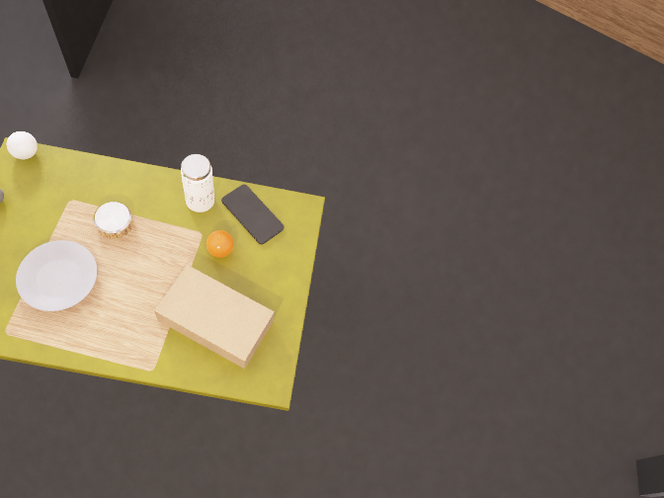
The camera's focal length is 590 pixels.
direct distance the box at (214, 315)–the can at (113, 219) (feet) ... 1.1
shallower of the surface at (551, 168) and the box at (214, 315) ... box at (214, 315)
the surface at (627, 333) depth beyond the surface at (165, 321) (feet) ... 3.3
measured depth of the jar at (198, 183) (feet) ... 4.3
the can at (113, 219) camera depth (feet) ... 4.4
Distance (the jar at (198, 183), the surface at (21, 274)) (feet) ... 1.4
